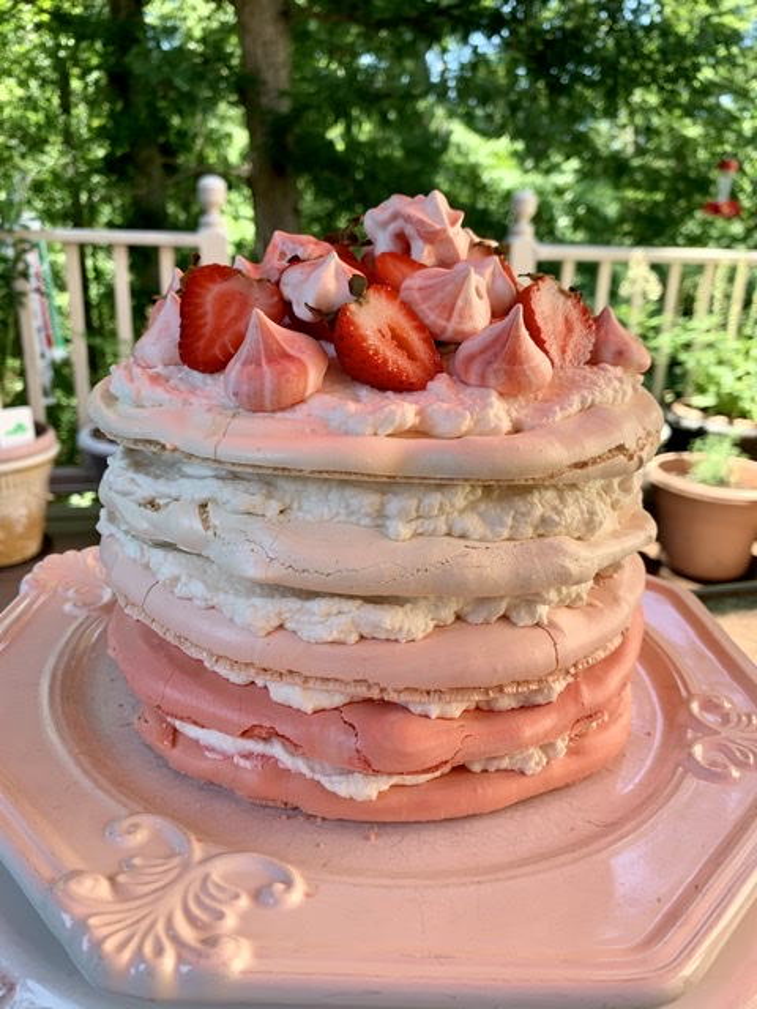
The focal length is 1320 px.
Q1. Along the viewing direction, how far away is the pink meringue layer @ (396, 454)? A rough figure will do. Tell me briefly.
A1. Somewhere near 43 centimeters.

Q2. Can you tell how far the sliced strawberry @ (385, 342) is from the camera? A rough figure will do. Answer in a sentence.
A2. Its depth is about 46 centimeters.

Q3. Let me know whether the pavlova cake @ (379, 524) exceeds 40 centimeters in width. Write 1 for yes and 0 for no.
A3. 0

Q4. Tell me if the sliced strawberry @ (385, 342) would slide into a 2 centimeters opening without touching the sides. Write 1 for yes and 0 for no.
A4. 0

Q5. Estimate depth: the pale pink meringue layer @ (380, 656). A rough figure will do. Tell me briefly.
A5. About 45 centimeters.

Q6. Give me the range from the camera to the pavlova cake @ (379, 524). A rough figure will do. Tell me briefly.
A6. Somewhere near 45 centimeters.

